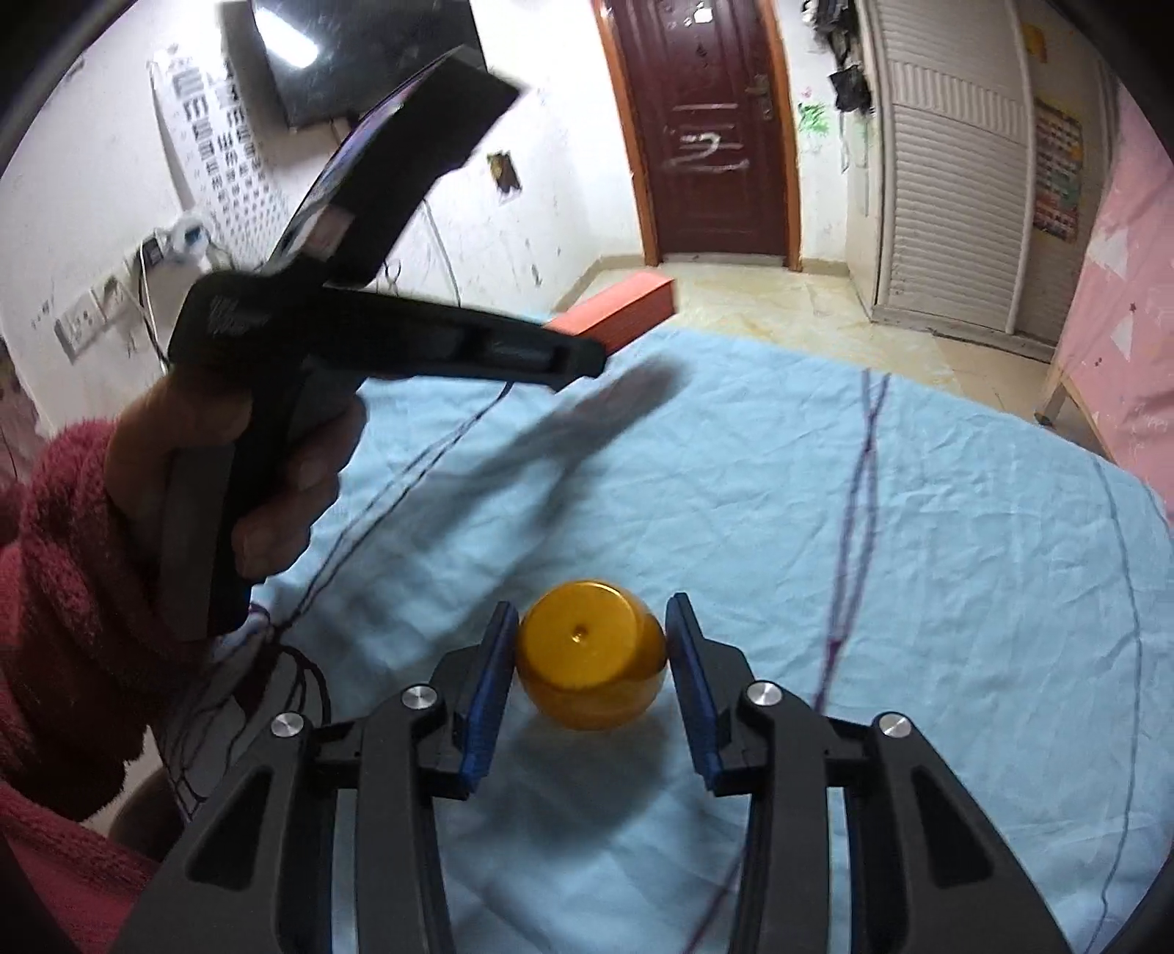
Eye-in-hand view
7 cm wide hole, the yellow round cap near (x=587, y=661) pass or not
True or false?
True.

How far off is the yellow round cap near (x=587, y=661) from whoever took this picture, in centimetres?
10 cm.

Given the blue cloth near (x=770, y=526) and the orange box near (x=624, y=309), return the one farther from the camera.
The orange box.

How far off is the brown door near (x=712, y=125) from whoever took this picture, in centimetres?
166 cm.

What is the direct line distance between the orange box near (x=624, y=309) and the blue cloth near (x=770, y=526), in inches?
5 in.

